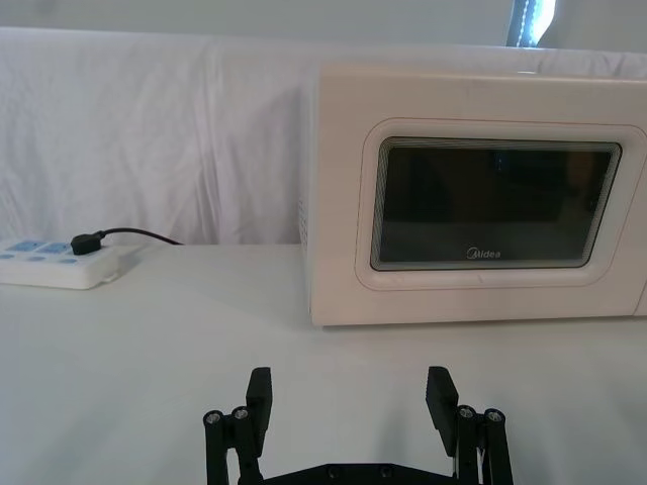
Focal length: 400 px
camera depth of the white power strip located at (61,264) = 47.0 cm
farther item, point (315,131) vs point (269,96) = Point (269,96)
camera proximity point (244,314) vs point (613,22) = Point (244,314)
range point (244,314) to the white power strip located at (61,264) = 23.4 cm
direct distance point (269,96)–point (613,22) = 76.3 cm
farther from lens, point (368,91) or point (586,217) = Point (586,217)
